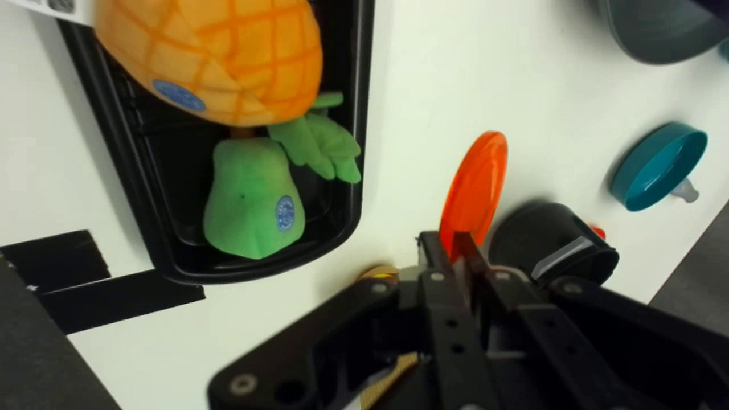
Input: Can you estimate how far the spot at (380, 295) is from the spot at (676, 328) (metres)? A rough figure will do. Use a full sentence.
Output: A straight line from the spot at (676, 328) to the spot at (380, 295) would be 0.07 metres long.
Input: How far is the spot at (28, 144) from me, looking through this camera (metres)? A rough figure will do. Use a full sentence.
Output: Measured from the camera, the spot at (28, 144) is 0.23 metres away.
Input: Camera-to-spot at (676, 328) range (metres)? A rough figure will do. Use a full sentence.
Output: The distance between the camera and the spot at (676, 328) comes out to 0.10 metres.
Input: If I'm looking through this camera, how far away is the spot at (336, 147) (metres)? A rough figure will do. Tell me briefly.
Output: The spot at (336, 147) is at a depth of 0.25 metres.
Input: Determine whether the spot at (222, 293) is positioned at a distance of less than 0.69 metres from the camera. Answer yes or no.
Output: yes
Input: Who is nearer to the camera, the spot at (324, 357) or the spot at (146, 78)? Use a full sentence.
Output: Between the spot at (324, 357) and the spot at (146, 78), the one that comes first in depth is the spot at (324, 357).
